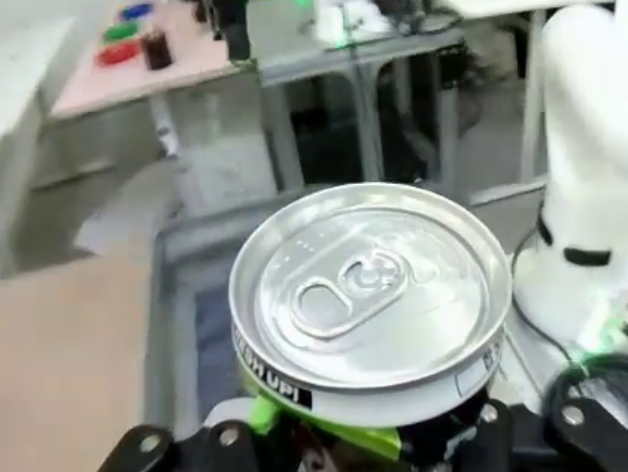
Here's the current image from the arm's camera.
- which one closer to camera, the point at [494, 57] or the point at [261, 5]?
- the point at [261, 5]
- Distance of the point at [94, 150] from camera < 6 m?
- yep
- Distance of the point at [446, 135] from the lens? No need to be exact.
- 1.7 m
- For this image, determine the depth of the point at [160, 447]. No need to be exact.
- 0.1 m
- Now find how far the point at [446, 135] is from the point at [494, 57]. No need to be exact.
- 1.4 m
